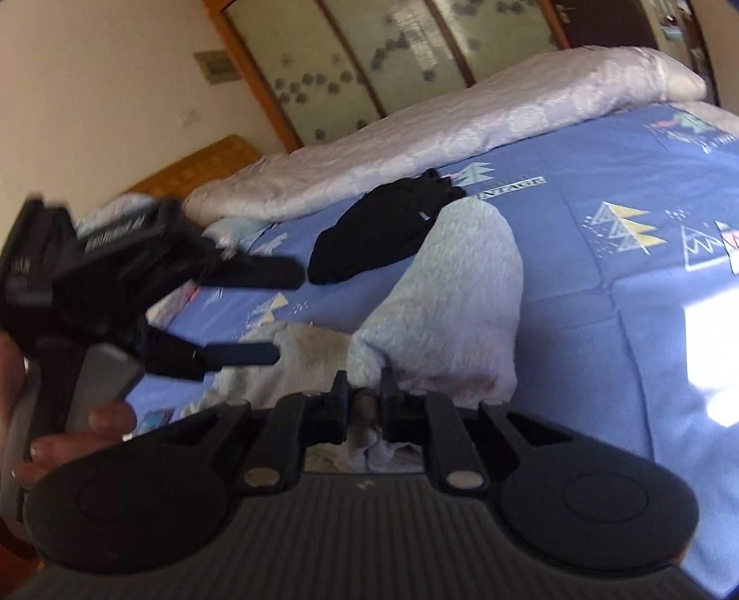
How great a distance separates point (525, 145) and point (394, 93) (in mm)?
1639

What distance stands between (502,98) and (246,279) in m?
0.973

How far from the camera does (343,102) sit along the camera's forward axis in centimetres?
207.0

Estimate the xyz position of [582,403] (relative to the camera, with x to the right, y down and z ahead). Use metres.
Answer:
(0.152, 0.072, 0.196)

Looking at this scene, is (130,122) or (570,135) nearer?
(570,135)

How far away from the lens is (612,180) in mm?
404

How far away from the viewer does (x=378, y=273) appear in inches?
20.36

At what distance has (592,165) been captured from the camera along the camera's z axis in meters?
0.464

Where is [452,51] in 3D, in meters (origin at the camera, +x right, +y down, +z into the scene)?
(0.567, -1.546, 1.700)

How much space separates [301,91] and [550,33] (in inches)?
67.98

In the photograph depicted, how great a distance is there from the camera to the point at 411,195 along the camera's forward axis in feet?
1.783

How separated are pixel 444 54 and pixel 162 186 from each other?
1.793 m

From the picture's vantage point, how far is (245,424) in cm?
8.1

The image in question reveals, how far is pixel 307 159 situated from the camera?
1.523m

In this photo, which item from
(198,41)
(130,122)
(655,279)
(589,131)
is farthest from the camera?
(198,41)

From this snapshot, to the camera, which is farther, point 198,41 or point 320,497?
point 198,41

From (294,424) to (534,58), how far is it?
63.65 inches

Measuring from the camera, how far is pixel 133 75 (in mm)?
1235

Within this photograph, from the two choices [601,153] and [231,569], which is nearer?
[231,569]

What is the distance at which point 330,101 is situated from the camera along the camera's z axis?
6.832 ft

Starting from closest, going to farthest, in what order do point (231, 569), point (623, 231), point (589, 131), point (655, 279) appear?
point (231, 569)
point (655, 279)
point (623, 231)
point (589, 131)

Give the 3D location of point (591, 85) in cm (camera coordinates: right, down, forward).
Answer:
(58.2, -54.0, 60.5)

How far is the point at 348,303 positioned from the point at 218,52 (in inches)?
94.03
